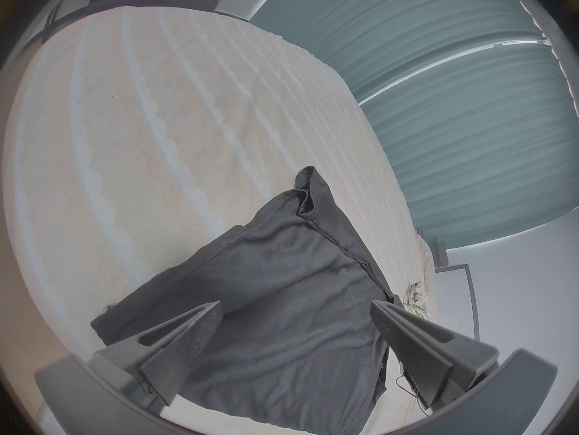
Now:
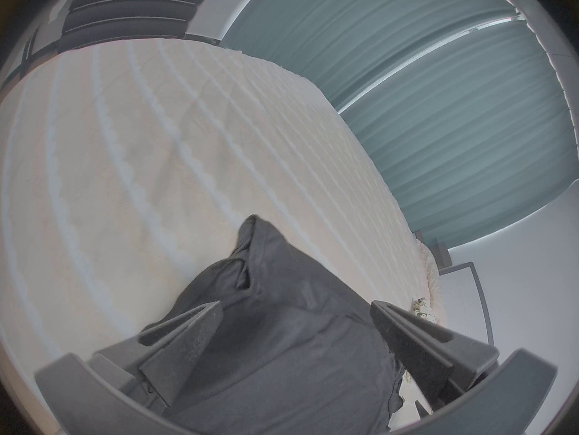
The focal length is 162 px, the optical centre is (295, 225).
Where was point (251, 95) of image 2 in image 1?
[294, 79]
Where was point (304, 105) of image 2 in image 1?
[332, 94]
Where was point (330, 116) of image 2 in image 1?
[353, 106]
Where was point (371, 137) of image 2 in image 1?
[385, 133]
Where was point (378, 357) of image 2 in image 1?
hidden
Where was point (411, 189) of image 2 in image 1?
[418, 187]
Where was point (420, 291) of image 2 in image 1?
[417, 279]
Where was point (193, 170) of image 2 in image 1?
[265, 127]
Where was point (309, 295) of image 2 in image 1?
[340, 237]
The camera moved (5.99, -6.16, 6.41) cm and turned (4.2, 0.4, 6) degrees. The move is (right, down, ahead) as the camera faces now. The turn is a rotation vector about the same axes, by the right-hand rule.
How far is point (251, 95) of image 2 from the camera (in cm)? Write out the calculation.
Same point in image 1: (294, 79)
Lens distortion: too large to triangulate
Estimated depth ~ 31.5 cm
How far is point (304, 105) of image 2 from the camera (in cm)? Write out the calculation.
Same point in image 1: (332, 94)
Lens distortion: too large to triangulate
Estimated depth ~ 53.4 cm
